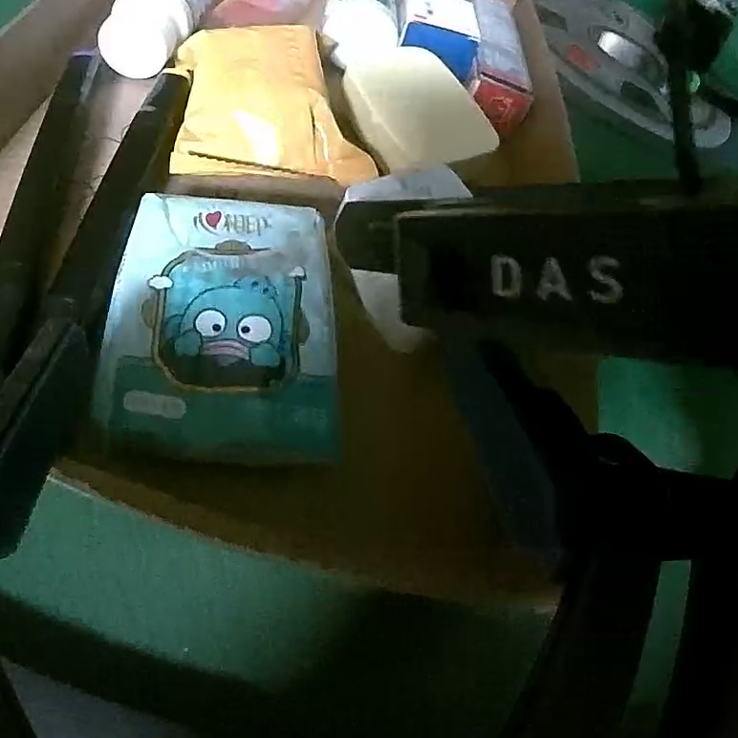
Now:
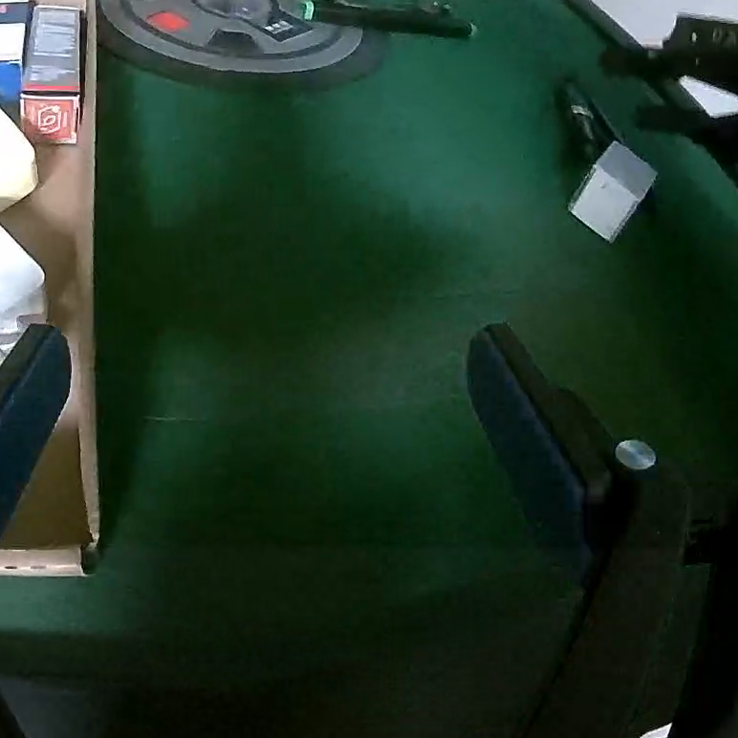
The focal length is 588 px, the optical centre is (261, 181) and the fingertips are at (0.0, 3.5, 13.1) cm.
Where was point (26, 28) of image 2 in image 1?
[472, 7]
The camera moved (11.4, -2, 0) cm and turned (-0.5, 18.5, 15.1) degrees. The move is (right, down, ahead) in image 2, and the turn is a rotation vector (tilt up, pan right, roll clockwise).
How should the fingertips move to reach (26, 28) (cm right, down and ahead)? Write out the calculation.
Same point in image 1: (472, 7)
Lens distortion: too large to triangulate
Depth ~ 27.9 cm
Right of the camera ~ -12.1 cm
Down from the camera ~ -7.9 cm
Offset = (right, down, depth) - fingertips = (-12.1, -7.9, 27.9) - (0.0, 3.5, 13.1) = (-12.1, -11.4, 14.8) cm
If I closed now, would that point be between the fingertips? no
